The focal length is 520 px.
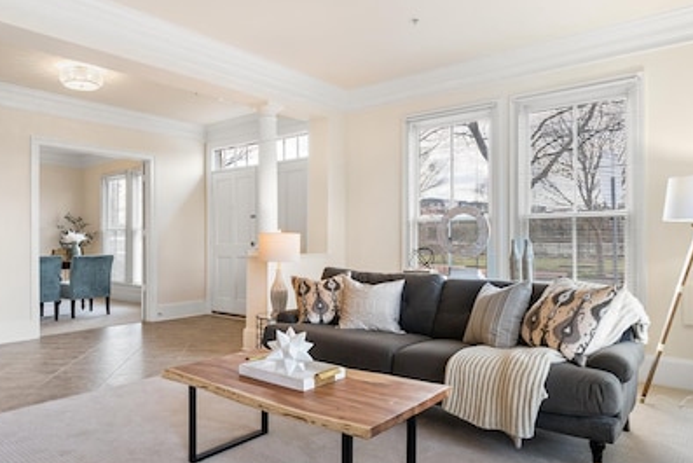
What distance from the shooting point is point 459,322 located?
11.8 feet

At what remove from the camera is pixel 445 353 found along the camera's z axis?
3045 mm

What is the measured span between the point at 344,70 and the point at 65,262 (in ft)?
19.5

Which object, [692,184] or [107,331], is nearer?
[692,184]

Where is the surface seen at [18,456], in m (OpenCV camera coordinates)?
(-1.67, 1.15, 2.45)

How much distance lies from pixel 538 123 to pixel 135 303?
22.1ft

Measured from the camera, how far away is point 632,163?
14.6 feet

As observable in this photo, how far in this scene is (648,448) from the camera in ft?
9.70

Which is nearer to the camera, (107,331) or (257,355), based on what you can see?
(257,355)

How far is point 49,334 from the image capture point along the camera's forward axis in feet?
18.2

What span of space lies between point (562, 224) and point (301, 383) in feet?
10.8

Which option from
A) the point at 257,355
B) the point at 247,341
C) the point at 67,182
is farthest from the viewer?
the point at 67,182

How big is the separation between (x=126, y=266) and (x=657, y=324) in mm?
7559

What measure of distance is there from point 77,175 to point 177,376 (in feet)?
26.7

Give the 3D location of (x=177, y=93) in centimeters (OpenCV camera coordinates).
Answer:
(-190, -154, 567)

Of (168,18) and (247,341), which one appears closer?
(168,18)

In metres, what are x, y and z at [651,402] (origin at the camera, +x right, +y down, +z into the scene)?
(2.02, 1.15, 3.79)

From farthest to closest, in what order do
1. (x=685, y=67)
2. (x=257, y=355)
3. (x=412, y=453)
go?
1. (x=685, y=67)
2. (x=257, y=355)
3. (x=412, y=453)

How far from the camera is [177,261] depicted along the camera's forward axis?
7070 mm

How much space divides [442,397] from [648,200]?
2926 millimetres

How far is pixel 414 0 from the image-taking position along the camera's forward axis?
384 centimetres

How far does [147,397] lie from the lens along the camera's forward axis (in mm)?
3449

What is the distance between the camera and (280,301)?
13.7ft
